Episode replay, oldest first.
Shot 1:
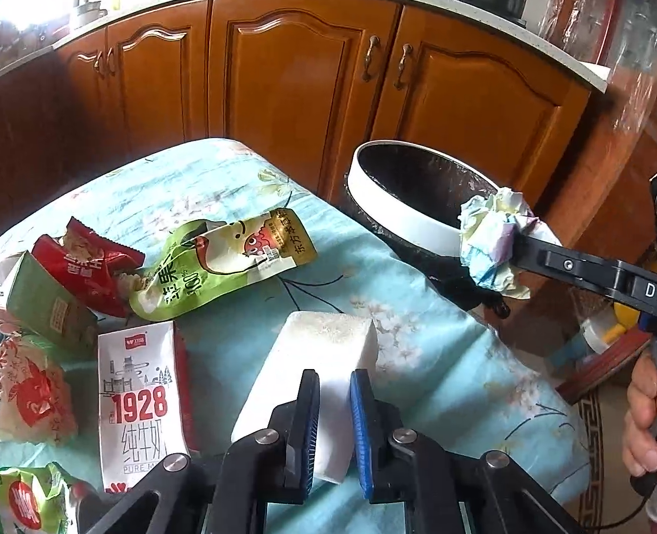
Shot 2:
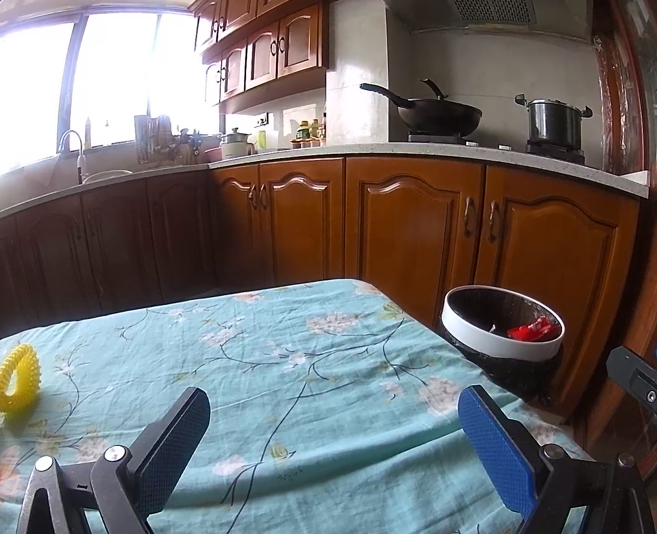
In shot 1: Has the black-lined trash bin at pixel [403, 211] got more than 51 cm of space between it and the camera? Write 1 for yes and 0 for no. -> 0
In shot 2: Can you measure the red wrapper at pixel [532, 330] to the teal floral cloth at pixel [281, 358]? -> I'd say 35.6 cm.
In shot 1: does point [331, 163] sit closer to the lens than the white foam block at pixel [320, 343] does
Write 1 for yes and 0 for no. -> 0
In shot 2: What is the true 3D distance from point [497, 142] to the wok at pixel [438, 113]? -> About 41.6 cm apart.
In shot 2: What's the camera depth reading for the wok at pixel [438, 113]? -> It's roughly 89.2 cm from the lens.
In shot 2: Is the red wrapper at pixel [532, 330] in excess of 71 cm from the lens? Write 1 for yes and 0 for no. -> 0
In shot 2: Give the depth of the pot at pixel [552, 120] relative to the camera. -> 68.8 cm, roughly.
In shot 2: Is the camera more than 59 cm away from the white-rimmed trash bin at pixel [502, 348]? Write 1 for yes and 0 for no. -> 0
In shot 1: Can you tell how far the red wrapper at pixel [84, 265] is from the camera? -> Somewhere near 14.1 cm.
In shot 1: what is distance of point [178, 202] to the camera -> The depth is 25.9 cm.
